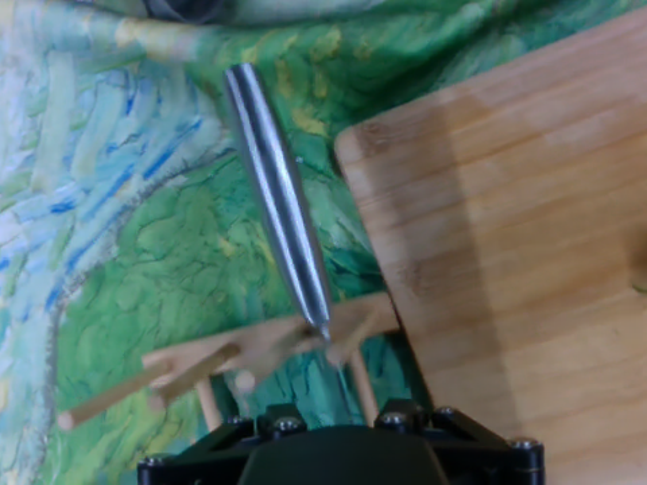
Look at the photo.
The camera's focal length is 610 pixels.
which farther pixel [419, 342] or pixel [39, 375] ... pixel [39, 375]
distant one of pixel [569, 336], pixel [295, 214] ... pixel [569, 336]
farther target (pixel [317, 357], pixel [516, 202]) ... pixel [317, 357]
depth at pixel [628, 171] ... 299 mm
